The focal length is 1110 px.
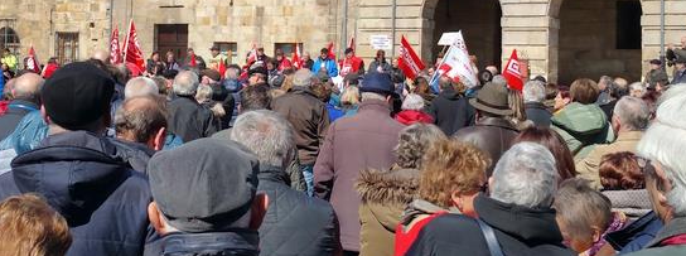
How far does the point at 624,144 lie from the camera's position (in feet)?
21.8

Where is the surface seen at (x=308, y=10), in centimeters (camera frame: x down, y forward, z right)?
(-319, 3029, -94)

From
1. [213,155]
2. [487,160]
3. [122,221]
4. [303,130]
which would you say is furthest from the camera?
[303,130]

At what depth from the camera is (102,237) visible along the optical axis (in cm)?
396

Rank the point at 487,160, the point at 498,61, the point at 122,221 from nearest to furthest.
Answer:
the point at 122,221 < the point at 487,160 < the point at 498,61

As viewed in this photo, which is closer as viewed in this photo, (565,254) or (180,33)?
(565,254)

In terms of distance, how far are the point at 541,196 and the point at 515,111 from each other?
5.05 metres

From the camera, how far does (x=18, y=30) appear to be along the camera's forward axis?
35.7 metres

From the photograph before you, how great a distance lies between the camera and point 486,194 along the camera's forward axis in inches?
180

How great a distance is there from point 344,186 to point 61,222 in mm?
4524

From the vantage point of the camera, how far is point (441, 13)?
30.8 meters

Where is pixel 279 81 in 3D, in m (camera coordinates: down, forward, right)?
(-0.66, 15.83, -0.91)

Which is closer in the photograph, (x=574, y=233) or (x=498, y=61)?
(x=574, y=233)

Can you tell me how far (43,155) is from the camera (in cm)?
402

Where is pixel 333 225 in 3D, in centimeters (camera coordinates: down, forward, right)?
(43, 491, -4)

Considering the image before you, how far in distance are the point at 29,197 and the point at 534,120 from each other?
7.07 meters

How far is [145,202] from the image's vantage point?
13.2ft

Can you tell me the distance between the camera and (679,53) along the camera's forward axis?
815 inches

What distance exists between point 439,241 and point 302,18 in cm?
2670

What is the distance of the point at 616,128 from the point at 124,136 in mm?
3247

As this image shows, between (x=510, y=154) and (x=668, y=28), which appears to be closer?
(x=510, y=154)

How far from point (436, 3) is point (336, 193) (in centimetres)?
2233

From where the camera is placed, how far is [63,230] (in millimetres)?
2981
